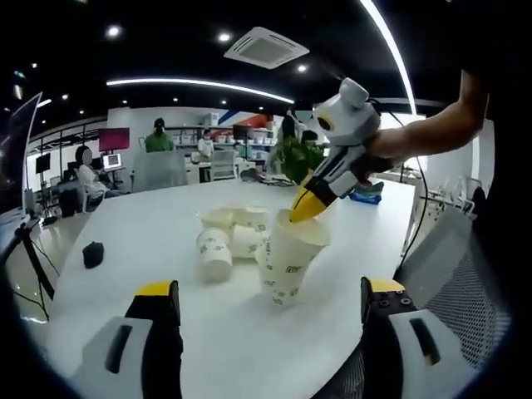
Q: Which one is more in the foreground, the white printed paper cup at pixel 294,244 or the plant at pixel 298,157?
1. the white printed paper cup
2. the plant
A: 1
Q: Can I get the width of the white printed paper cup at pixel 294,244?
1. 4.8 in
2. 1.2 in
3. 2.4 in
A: 3
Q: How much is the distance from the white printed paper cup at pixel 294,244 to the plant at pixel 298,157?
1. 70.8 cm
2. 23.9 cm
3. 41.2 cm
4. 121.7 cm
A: 1
